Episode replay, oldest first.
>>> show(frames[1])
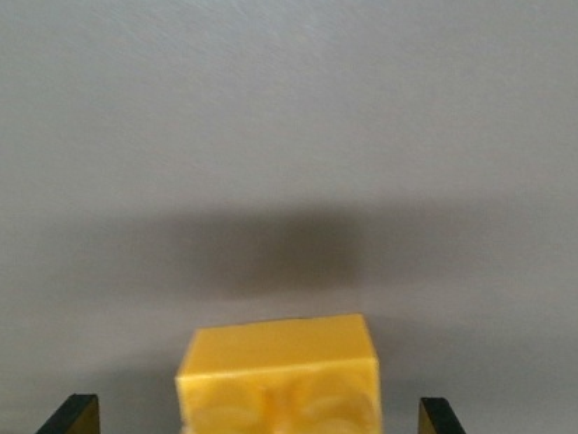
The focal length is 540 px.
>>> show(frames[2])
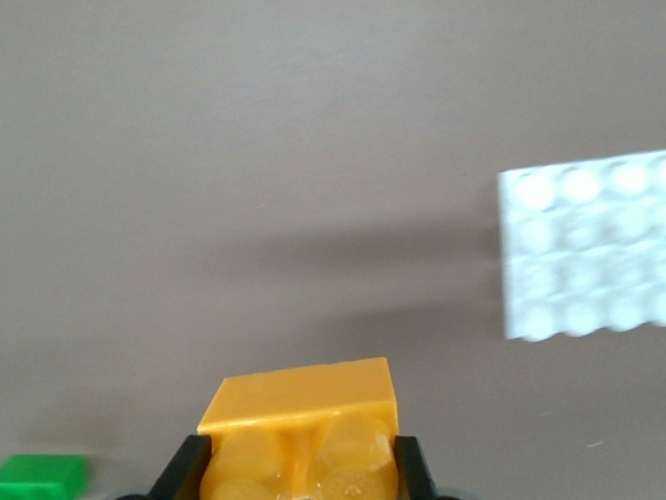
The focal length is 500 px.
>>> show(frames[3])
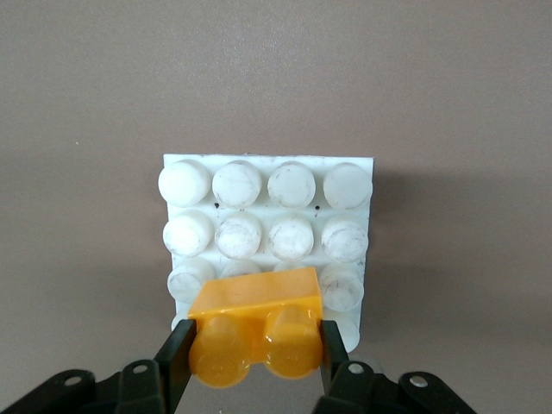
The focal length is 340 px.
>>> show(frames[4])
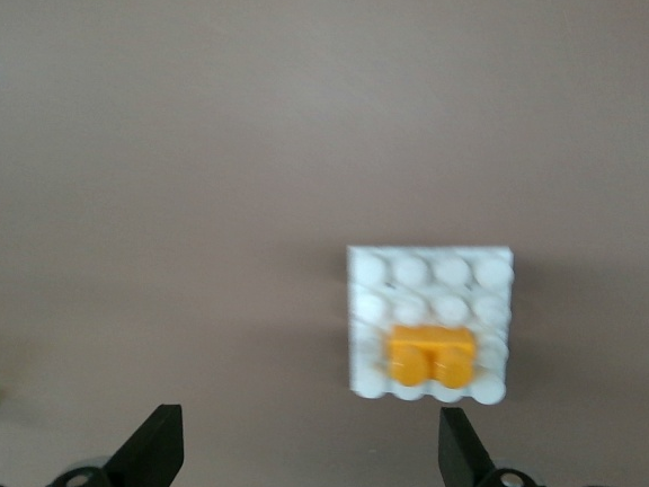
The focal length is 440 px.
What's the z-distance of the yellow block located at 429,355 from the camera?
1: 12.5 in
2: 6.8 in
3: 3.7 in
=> 1
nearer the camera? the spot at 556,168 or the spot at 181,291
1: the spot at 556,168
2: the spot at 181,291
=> 1
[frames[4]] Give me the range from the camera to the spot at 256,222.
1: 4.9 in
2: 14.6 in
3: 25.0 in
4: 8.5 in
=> 2
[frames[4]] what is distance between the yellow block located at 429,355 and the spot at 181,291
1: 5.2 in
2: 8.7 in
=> 2
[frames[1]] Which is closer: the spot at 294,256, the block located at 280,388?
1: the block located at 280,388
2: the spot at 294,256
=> 1
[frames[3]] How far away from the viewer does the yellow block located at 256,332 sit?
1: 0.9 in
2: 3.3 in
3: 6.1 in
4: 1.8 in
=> 3
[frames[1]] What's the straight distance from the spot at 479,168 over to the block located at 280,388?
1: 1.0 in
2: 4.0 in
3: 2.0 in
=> 2
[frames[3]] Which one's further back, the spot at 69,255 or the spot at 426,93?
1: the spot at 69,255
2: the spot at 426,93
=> 1
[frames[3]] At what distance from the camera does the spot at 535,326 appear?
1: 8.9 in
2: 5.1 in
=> 1
